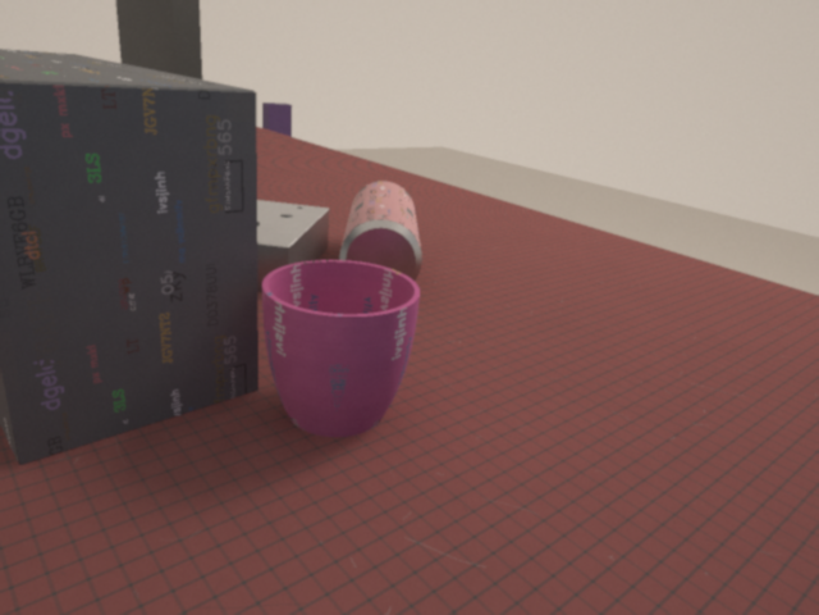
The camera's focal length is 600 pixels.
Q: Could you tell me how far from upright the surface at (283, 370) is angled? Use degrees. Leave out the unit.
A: 9
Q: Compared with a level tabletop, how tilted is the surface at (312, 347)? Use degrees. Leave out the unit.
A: 88
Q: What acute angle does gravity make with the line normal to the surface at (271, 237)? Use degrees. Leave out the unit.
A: 1
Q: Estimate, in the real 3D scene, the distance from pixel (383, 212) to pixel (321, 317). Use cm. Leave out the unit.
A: 19
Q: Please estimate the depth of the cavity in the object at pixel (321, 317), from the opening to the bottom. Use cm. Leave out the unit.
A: 6
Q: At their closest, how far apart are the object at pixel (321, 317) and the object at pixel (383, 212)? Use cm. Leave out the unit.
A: 10
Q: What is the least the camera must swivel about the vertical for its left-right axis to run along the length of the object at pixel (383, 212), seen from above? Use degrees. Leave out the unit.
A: 88
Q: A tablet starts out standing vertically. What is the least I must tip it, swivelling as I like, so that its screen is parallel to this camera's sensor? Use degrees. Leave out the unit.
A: 22
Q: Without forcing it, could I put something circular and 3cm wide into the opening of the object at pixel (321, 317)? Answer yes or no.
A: Yes
